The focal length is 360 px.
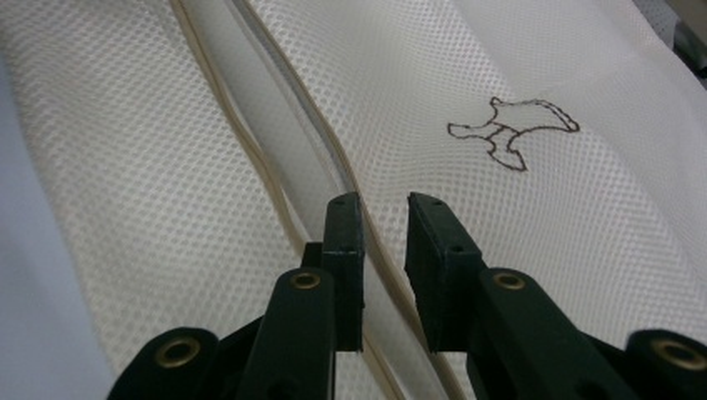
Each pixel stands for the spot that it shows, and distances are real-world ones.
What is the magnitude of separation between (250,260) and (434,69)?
0.525 ft

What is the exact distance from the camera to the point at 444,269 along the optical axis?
75mm

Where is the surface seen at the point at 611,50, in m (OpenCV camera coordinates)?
(0.211, -0.122, 0.294)

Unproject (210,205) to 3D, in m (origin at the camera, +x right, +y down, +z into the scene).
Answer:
(-0.061, 0.003, 0.156)

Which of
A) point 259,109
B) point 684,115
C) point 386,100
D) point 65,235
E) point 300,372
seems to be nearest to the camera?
point 300,372

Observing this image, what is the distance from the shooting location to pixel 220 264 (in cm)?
14.7

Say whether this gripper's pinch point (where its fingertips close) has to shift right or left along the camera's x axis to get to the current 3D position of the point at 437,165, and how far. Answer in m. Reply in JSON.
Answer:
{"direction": "right", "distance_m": 0.031}

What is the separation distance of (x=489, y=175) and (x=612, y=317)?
8.9 cm

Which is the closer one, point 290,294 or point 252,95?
point 290,294

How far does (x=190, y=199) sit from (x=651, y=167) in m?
0.29

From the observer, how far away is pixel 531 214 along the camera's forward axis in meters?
0.17

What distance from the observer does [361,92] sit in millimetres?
196

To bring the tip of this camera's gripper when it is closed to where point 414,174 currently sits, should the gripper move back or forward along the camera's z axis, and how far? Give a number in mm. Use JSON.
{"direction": "forward", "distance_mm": 51}

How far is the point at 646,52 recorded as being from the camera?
30.8 cm

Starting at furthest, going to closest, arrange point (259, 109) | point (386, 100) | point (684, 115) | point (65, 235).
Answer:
point (684, 115) → point (386, 100) → point (259, 109) → point (65, 235)

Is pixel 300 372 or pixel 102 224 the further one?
pixel 102 224

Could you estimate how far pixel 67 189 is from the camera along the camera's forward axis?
139mm

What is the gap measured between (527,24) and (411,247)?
253mm

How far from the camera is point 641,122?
0.880 feet

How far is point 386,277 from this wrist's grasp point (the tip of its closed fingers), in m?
0.03

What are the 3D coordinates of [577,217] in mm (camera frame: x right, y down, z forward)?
(113, 9, 181)

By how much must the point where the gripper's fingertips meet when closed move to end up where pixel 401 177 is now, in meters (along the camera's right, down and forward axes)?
(0.012, -0.016, 0.048)

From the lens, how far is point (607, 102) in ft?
0.87

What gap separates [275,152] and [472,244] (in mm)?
117

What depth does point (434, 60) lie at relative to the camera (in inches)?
8.99

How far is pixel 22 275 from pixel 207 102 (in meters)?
0.10
